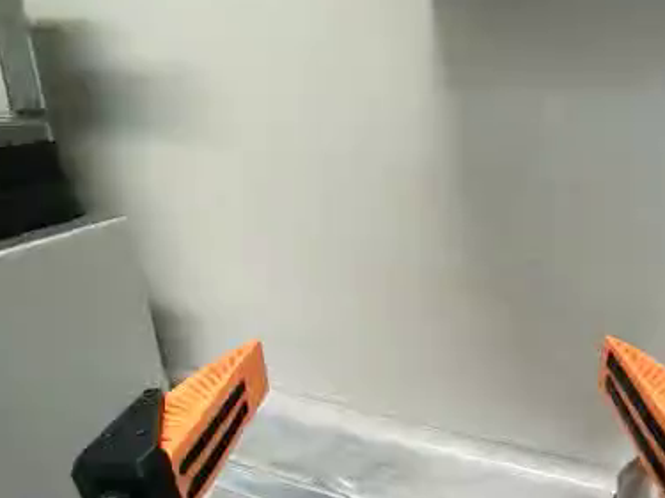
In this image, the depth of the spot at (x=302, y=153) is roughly 424 mm.
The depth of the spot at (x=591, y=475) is 363 mm.
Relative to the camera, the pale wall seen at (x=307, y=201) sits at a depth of 438 mm.
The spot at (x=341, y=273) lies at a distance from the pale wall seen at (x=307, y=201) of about 80 mm.
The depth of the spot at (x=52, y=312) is 407 mm.
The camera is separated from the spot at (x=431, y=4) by 325 mm.
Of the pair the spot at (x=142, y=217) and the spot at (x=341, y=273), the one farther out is the spot at (x=142, y=217).
